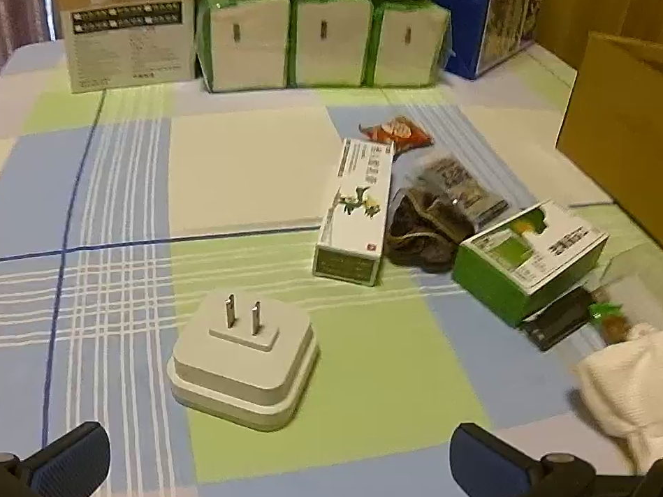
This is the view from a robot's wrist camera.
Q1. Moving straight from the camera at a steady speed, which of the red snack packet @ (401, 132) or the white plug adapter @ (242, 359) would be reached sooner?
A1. the white plug adapter

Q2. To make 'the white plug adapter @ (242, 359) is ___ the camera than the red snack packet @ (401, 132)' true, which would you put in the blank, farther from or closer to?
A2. closer to

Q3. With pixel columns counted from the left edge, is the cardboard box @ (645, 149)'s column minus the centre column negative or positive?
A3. positive

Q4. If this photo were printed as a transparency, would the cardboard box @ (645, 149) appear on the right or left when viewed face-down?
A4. left

